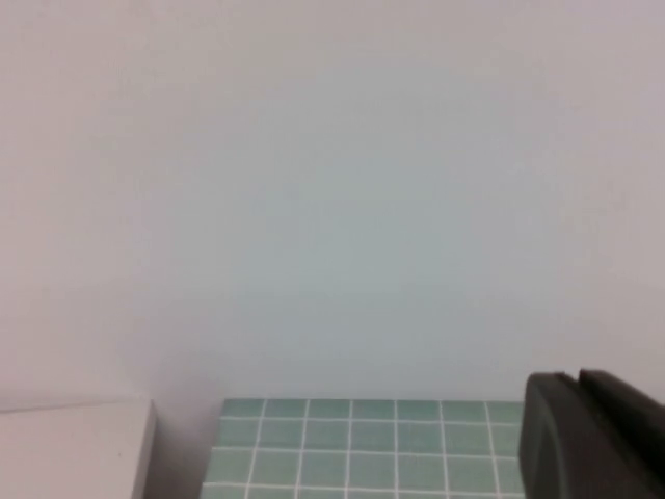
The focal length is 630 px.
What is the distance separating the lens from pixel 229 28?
45.7 cm

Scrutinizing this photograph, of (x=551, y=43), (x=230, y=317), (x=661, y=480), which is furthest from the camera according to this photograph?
(x=230, y=317)

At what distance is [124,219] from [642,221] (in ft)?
1.50

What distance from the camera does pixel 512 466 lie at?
64.9 centimetres

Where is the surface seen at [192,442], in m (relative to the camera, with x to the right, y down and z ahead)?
(-0.169, 0.228, 0.781)

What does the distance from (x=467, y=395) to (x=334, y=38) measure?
42.7 centimetres

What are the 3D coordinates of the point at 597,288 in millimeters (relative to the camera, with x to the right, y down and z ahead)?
(255, 28, 600)

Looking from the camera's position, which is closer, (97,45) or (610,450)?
(610,450)

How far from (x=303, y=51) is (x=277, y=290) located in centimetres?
24.2

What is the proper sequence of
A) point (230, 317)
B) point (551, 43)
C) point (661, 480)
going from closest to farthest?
point (661, 480) → point (551, 43) → point (230, 317)

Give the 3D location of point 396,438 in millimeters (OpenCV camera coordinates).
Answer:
(73, 196, 685)

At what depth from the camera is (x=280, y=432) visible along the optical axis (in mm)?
698

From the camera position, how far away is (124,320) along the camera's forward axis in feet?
2.14

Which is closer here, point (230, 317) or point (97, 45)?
point (97, 45)

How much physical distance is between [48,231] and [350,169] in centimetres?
28.6

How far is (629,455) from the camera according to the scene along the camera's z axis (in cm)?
8.2

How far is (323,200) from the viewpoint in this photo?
1.796 ft

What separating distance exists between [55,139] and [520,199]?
15.43 inches

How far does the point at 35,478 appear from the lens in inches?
26.14

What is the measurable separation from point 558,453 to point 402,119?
430 millimetres

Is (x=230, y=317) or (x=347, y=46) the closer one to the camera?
(x=347, y=46)

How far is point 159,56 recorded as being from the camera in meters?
0.47

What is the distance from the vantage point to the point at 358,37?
456 mm
